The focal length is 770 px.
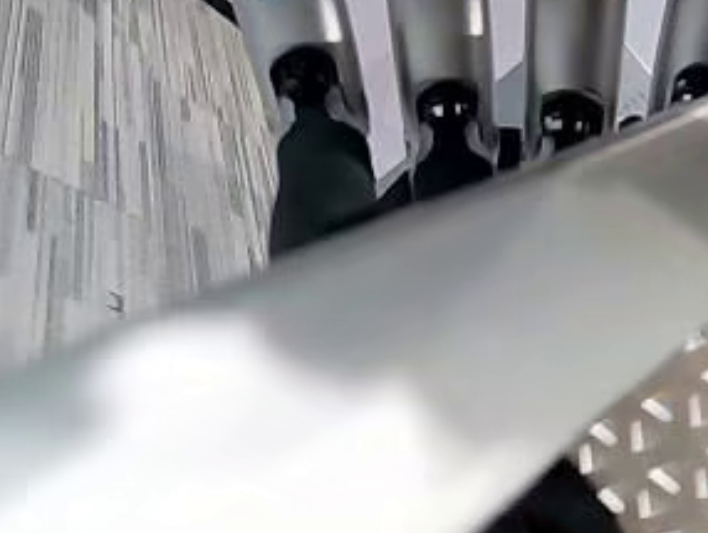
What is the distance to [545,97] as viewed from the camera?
13.8cm

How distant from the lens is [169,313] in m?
0.065

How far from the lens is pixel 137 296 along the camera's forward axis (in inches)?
41.84

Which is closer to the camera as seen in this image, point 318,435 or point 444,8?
point 318,435

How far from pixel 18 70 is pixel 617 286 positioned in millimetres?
1201

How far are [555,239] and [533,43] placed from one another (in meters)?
0.064

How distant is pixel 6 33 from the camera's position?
118.2cm

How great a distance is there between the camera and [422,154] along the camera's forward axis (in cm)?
14.9

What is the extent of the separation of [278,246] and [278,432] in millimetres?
60

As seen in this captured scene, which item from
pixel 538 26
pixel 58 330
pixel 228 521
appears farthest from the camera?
pixel 58 330

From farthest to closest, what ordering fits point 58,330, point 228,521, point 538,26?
point 58,330 > point 538,26 > point 228,521

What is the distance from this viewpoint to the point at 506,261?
0.079 meters

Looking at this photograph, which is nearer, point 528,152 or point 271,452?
point 271,452

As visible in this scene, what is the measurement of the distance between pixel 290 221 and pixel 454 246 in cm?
5.0

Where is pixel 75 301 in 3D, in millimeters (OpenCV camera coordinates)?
(-314, 37, 1000)

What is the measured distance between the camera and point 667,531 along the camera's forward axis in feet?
0.603

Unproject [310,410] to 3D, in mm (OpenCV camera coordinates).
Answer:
(-3, 12, 66)

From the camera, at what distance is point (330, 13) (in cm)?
13.1

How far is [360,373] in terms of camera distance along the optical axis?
0.069 meters

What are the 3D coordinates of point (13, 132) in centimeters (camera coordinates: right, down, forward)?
(-42.0, -17.4, 109.0)

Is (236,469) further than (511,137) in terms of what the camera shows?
No
